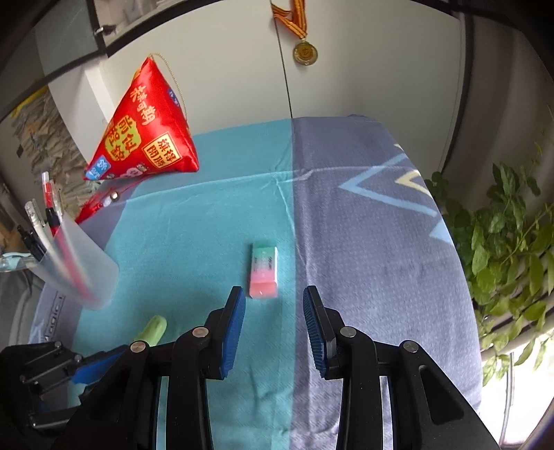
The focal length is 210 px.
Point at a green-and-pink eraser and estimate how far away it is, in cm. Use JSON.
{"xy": [264, 270], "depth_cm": 15.7}
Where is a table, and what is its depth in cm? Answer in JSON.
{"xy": [364, 208], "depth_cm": 18.9}
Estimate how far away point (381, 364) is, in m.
0.06
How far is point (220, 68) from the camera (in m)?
0.40
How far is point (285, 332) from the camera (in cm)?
13.6
